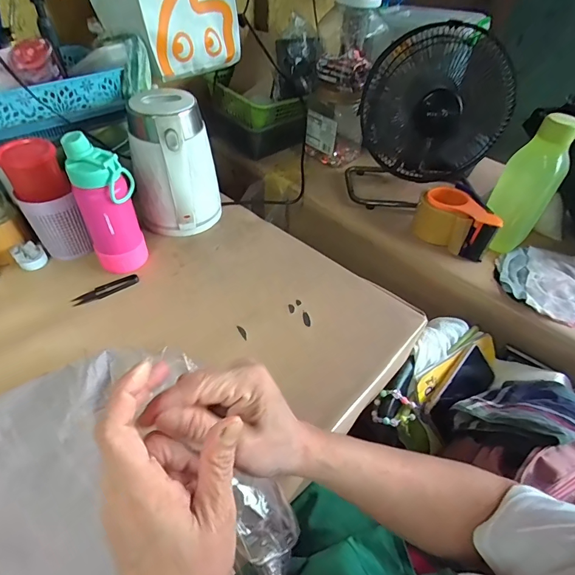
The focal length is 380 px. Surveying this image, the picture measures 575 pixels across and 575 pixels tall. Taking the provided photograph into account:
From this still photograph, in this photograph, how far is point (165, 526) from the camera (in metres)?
0.194

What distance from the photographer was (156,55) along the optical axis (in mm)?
679

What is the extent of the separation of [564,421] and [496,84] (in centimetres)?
59.3

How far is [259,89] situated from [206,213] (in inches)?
17.05

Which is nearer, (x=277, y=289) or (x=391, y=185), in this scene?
(x=277, y=289)

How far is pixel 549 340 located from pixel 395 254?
30.1 cm

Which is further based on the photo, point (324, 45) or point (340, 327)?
point (324, 45)

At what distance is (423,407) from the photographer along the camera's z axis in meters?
0.587

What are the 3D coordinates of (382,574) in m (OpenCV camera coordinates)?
(0.104, 0.312, 0.416)

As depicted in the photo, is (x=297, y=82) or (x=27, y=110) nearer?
(x=27, y=110)

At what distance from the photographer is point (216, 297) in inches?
23.55

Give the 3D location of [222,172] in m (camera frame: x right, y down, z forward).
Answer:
(-0.178, -0.317, 1.051)

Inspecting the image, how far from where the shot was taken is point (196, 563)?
0.199m

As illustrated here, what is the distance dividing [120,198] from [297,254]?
0.296m

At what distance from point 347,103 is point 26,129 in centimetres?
65.8

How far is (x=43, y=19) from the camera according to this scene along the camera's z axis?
1.968 feet

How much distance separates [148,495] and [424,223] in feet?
2.368

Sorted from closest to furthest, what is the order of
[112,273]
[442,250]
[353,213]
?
[112,273] < [442,250] < [353,213]

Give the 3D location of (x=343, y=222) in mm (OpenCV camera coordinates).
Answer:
(121, -143, 833)

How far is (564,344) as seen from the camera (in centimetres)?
63.2

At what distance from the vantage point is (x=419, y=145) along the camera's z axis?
0.866 m

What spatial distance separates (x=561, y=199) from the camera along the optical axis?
2.431 ft

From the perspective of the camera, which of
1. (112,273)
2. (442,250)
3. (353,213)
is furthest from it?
(353,213)
